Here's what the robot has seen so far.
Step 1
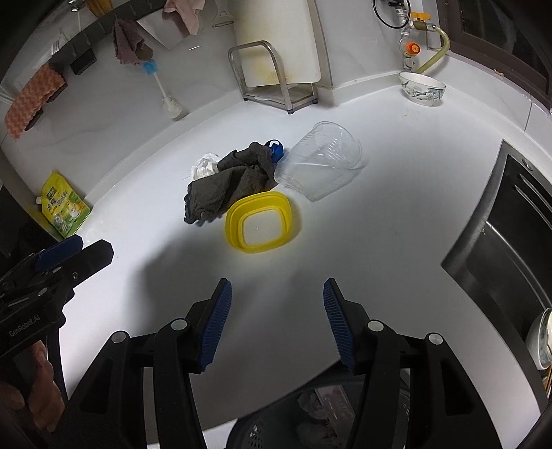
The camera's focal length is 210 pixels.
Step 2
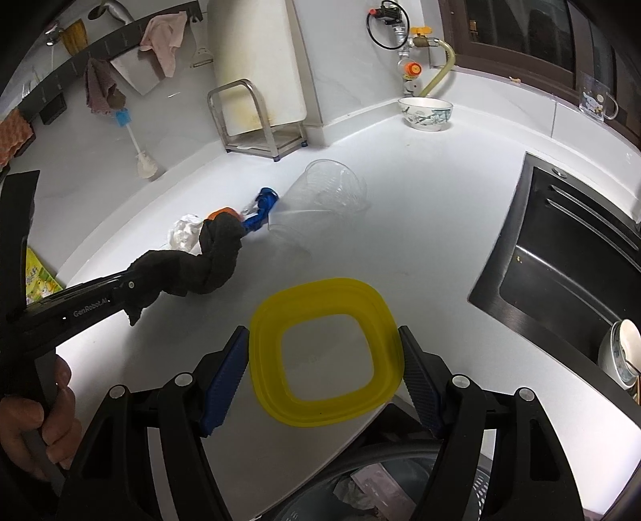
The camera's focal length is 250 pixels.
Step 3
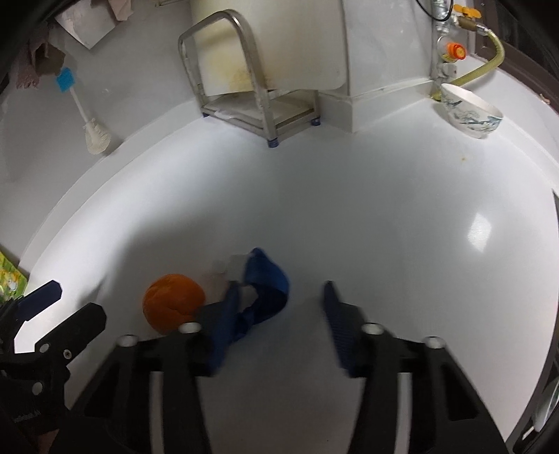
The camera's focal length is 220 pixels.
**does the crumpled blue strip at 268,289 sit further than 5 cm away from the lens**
yes

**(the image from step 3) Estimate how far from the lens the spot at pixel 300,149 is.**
21.7 cm

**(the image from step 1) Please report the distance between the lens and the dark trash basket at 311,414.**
12.3 cm

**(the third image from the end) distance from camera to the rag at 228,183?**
23.7 cm

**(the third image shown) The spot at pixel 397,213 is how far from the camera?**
15.3 cm

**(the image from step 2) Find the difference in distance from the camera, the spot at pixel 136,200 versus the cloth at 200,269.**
22.8 cm

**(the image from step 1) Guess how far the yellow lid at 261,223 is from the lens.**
24.0 cm

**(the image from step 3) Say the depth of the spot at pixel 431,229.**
13.9 cm

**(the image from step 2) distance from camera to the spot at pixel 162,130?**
39.1 cm

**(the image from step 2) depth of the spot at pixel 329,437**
13.3 cm

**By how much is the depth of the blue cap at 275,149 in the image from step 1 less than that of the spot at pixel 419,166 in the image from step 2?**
5.0 cm

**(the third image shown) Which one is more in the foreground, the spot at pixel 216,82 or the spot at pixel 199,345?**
the spot at pixel 199,345

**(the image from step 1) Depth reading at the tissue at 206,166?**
30.8 cm

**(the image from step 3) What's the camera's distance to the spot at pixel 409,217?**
14.8 cm

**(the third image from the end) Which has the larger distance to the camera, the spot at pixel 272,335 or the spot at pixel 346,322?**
the spot at pixel 272,335

